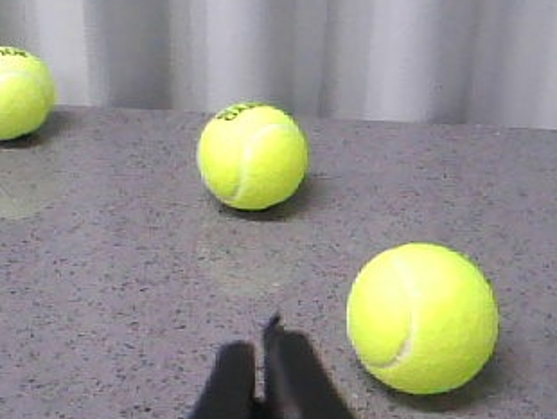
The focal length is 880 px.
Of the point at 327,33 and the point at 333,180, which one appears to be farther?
the point at 327,33

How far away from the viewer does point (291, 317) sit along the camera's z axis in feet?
1.502

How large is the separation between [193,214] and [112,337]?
0.126m

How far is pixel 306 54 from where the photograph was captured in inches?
27.48

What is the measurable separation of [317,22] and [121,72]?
160 mm

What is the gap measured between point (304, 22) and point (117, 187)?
0.696 ft

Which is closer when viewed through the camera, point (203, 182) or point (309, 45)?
point (203, 182)

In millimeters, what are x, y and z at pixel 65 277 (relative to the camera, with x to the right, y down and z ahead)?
(-116, 37, 483)

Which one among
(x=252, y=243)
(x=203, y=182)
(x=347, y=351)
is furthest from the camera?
(x=203, y=182)

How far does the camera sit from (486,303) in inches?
15.40

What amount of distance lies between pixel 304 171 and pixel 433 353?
19.3 cm

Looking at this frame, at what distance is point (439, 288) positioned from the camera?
0.382m

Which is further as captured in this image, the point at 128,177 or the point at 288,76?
the point at 288,76

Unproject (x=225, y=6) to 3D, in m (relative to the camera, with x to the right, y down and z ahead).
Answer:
(-0.040, -0.154, 0.661)

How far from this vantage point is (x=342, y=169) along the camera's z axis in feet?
2.000

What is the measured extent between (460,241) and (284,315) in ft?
0.431

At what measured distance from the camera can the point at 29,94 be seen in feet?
1.981

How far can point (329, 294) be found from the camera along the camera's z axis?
47.9 cm

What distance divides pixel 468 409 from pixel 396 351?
4.8 centimetres

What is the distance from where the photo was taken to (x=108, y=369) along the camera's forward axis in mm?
418

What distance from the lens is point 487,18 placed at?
26.73 inches

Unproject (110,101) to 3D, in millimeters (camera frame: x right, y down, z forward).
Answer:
(-134, -86, 700)

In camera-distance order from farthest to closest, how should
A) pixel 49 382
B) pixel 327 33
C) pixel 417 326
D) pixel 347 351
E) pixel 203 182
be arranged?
pixel 327 33 > pixel 203 182 > pixel 347 351 > pixel 49 382 > pixel 417 326
